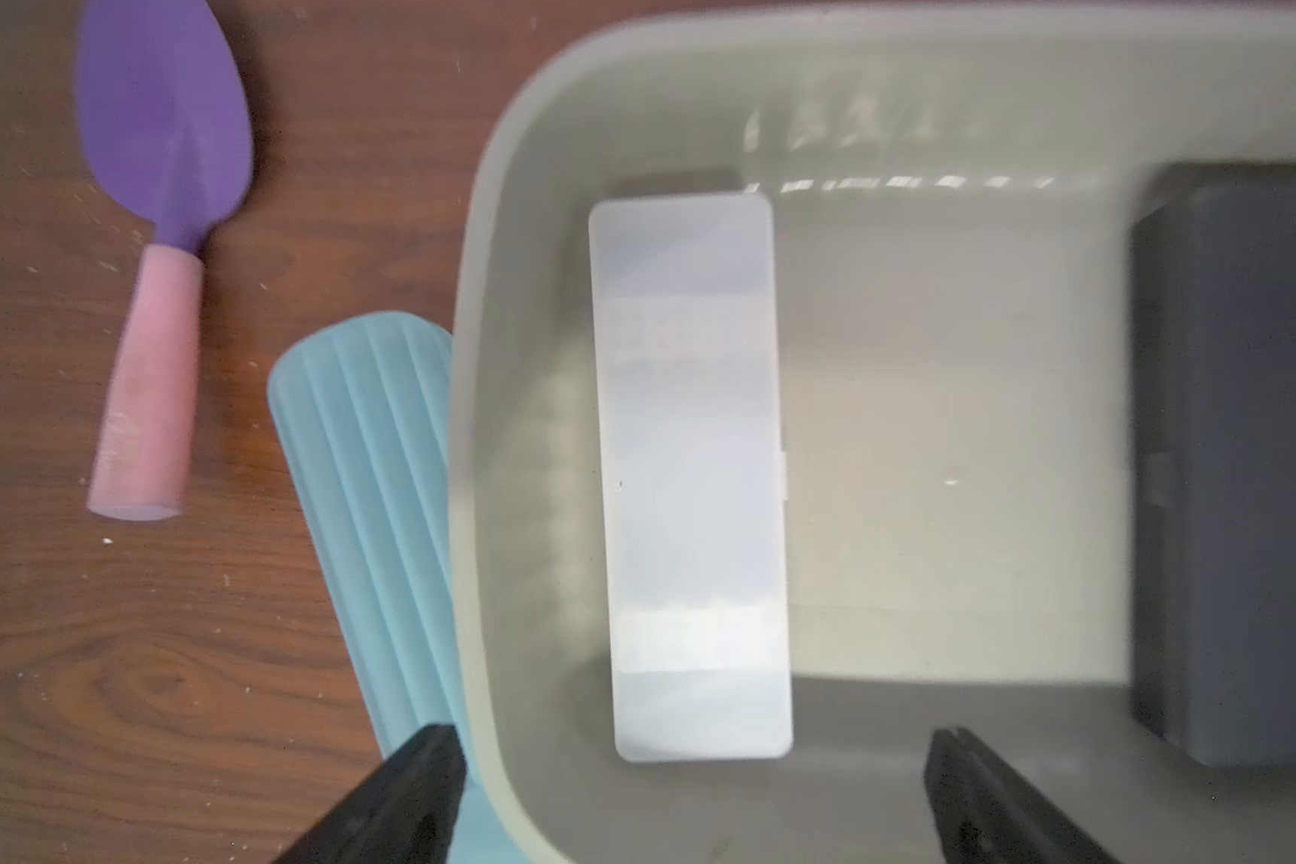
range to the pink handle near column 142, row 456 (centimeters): 19.1
